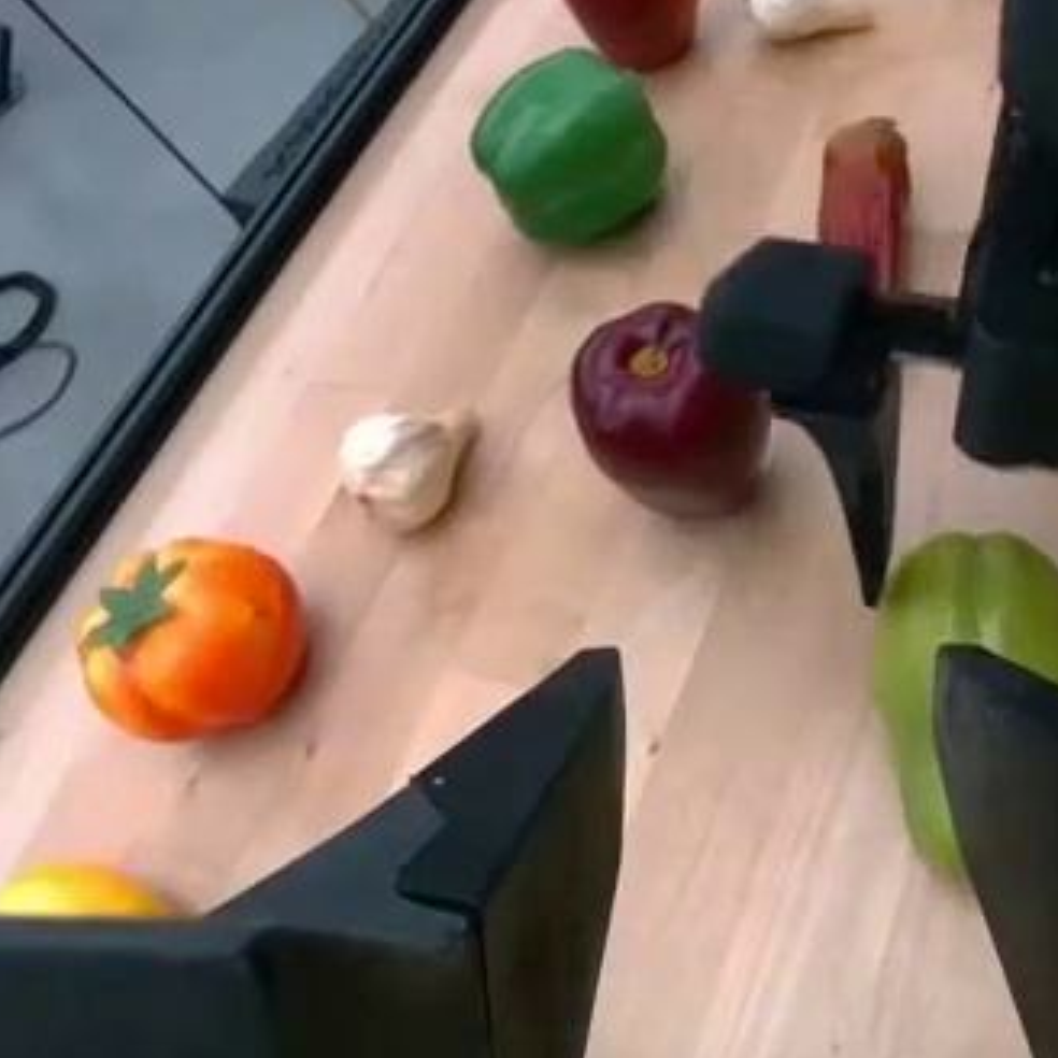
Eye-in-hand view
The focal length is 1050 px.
To grasp the green pepper located at (572, 143), what opening width is needed?
3.0 inches
Roughly how far is the red apple located at (672, 420) from the green pepper located at (572, 143) in the actual scene?
6.9 inches
Need the farther of the red apple located at (672, 420) and the green pepper located at (572, 143) from the camera.
the green pepper
